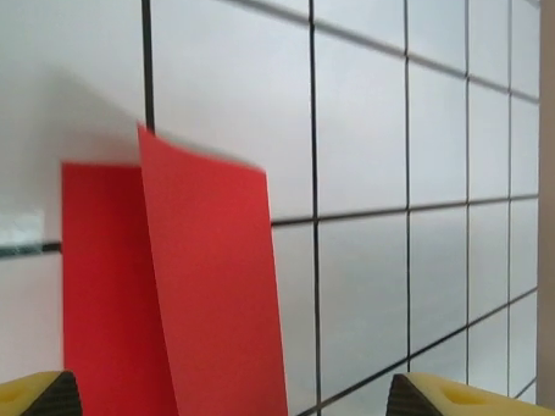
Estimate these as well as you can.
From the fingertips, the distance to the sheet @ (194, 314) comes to 11cm.
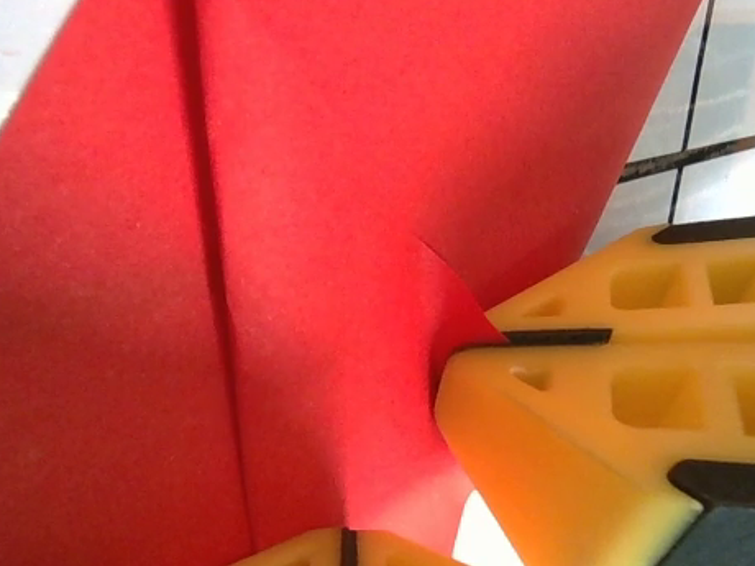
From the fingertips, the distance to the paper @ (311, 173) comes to 6cm.
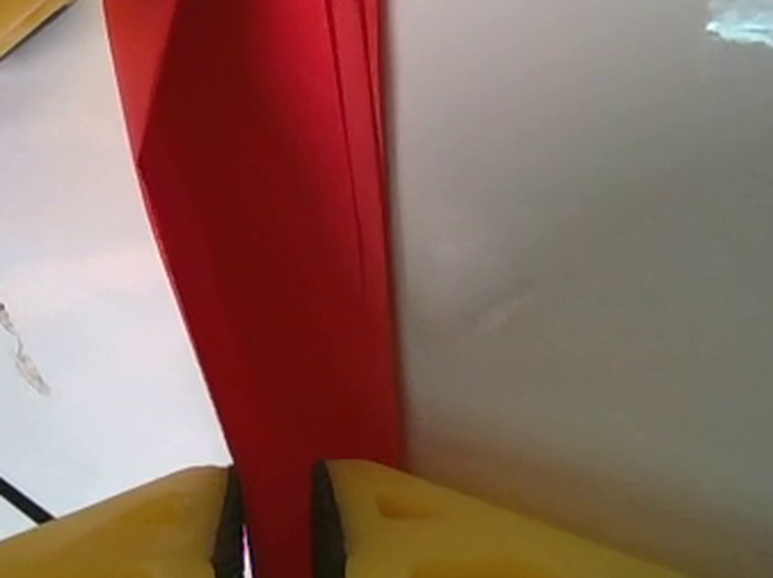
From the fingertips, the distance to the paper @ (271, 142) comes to 4cm.
